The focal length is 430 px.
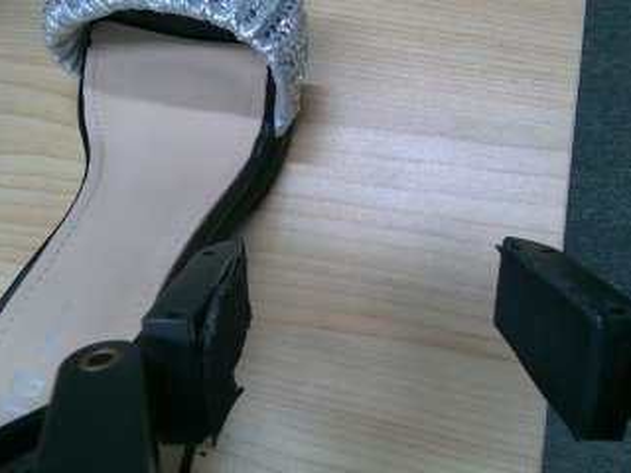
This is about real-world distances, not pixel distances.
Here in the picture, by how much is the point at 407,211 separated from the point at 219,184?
0.06 m

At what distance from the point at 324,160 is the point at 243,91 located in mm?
38

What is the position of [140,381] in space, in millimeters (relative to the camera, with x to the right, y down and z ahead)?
(-25, 21, 63)

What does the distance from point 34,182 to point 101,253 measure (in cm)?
7.8

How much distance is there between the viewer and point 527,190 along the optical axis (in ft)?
0.47

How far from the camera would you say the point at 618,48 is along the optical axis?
76.8 centimetres

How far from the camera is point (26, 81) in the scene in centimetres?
19.2

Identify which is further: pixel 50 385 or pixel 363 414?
pixel 363 414

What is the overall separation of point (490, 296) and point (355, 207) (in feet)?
0.18

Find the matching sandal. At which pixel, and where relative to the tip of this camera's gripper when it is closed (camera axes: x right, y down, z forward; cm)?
(119, 237), offset (-7.3, -0.8, 1.9)

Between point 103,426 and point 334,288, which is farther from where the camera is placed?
point 334,288

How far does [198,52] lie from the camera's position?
0.537 feet

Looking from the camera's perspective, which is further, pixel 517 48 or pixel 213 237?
pixel 517 48

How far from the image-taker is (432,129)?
6.12 inches

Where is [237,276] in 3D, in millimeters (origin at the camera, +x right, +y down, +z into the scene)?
(-16, 8, 88)

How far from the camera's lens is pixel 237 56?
15.9 cm

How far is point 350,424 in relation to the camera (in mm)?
136

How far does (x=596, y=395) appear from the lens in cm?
6.7
